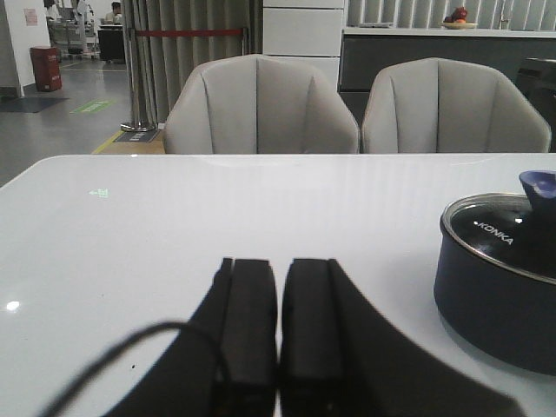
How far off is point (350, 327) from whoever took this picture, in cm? approx. 8.7 cm
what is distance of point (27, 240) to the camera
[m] approx. 0.531 m
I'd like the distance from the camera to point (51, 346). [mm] approx. 365 mm
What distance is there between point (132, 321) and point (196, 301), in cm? approx. 6.1 cm
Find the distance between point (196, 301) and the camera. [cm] approx. 42.4 cm
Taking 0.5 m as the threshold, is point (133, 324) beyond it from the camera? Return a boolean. false
